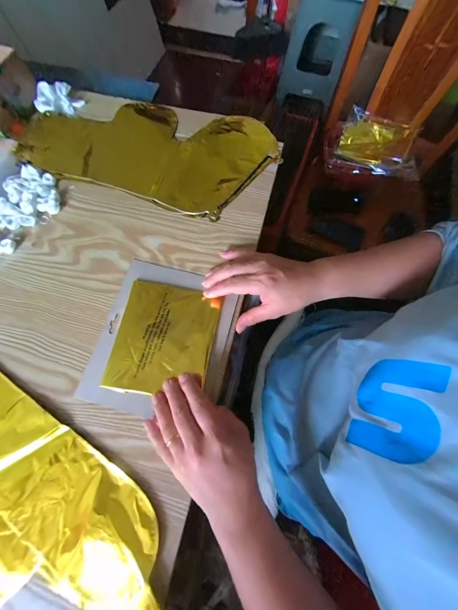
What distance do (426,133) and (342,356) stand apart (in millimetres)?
900

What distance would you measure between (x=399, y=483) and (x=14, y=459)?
38.2cm

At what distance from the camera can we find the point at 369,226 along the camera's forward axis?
0.808 meters

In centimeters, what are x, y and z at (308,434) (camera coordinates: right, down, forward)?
(10.3, 16.7, 30.6)

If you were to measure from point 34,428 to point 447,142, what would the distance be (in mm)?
1244

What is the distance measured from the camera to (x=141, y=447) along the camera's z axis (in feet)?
0.917

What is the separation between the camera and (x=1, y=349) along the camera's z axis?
31.3cm

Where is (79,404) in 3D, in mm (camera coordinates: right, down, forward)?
(-185, 122, 291)

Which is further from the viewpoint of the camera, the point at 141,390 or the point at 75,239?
the point at 75,239

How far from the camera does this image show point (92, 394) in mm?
293

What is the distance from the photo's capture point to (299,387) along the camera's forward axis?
0.370 metres

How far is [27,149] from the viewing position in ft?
1.341

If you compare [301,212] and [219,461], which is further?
[301,212]

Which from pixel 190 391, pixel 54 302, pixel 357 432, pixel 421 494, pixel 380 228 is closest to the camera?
pixel 421 494

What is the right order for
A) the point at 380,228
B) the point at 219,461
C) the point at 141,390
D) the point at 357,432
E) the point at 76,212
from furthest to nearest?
1. the point at 380,228
2. the point at 76,212
3. the point at 141,390
4. the point at 219,461
5. the point at 357,432

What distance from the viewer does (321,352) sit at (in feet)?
1.203

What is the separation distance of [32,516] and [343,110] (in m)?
1.168

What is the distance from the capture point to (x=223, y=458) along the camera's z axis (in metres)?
0.223

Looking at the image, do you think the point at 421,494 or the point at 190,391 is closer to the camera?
the point at 421,494

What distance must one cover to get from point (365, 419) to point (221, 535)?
170 millimetres

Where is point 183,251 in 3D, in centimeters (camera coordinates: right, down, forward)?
(-6.8, -8.1, 34.7)

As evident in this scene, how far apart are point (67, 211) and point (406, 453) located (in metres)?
0.505

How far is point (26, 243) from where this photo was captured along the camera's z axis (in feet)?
1.177
